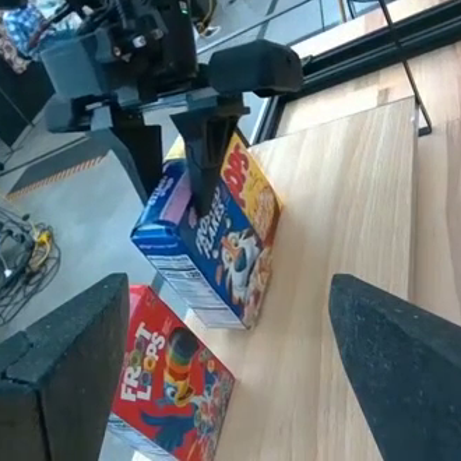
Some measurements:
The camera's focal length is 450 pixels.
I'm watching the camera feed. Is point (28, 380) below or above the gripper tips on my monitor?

below

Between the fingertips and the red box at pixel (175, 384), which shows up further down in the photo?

the red box at pixel (175, 384)

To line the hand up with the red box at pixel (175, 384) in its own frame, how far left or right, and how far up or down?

2.0 cm to the left; 14.4 cm down

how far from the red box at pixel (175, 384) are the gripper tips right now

19.9 cm

